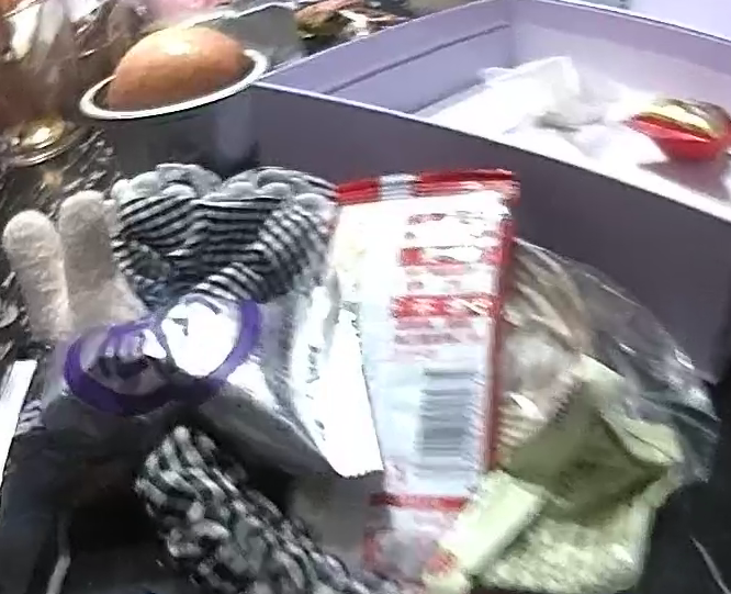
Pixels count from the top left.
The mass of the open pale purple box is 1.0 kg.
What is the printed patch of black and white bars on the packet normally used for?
It is scanned to identify a product, for example at a shop checkout.

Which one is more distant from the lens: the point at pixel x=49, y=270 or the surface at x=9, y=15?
the surface at x=9, y=15

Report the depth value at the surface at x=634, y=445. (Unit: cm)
14.7 cm

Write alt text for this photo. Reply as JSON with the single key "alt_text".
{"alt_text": "A blurry close-up of a cluttered pile with striped fabric items, a red and white packet and clear plastic wrapping, beside an open pale purple box."}

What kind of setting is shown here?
A cluttered surface covered in assorted items

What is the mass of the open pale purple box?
1.0 kg

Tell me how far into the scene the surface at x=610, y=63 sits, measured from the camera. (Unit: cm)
39.0 cm

